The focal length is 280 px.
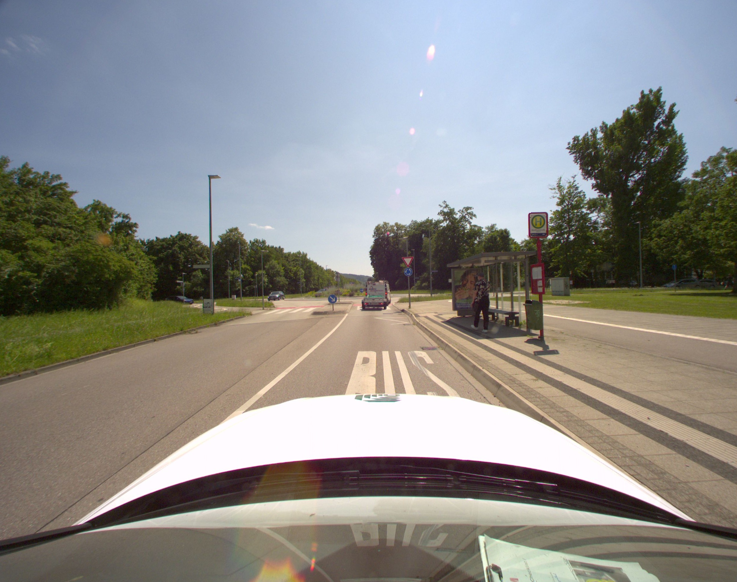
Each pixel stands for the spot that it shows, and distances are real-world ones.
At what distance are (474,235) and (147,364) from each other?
60.7m

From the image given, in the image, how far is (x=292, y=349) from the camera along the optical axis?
7.19 metres

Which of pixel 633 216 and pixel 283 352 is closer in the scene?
pixel 283 352

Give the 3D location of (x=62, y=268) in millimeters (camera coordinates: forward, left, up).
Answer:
(16717, 18886, 1227)

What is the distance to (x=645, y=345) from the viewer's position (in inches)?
216

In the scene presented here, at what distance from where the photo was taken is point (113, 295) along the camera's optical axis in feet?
72.3

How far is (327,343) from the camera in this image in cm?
804

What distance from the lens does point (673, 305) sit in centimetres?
1159

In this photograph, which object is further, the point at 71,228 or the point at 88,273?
the point at 71,228

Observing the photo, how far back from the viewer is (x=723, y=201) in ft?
56.0

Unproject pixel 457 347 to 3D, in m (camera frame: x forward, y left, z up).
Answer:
(6.39, -1.93, -1.34)

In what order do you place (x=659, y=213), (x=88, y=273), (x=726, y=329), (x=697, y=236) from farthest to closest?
(x=659, y=213) > (x=697, y=236) > (x=88, y=273) > (x=726, y=329)

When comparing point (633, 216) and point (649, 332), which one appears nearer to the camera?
point (649, 332)

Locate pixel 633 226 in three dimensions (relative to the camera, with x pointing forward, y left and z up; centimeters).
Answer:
(4742, -4463, 1062)

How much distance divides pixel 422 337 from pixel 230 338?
6.64 meters

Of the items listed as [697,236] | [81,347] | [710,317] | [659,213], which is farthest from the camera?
[659,213]

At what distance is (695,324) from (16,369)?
1641cm

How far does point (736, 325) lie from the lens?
22.5 ft

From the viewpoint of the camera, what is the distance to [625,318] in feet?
29.6

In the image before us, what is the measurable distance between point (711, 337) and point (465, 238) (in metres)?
59.2

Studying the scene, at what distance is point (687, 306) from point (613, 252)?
59960mm

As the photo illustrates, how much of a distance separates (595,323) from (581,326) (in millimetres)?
759

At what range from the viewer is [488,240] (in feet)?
186
